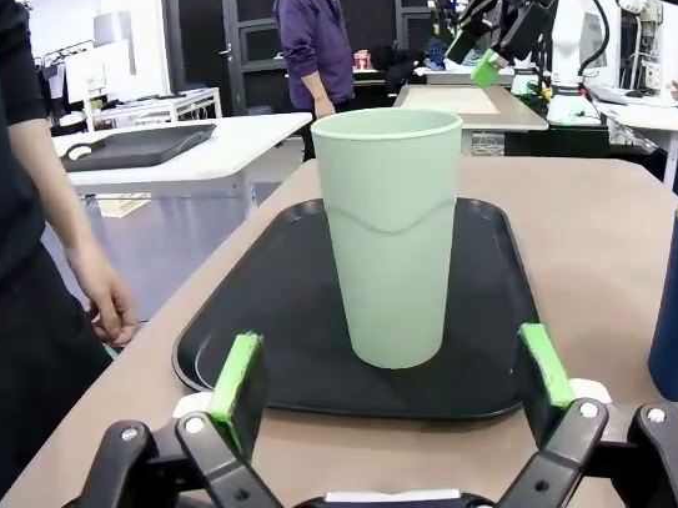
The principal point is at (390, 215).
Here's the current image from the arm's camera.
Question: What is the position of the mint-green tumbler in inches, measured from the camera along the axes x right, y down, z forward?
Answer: (-0.1, -1.1, 8.8)

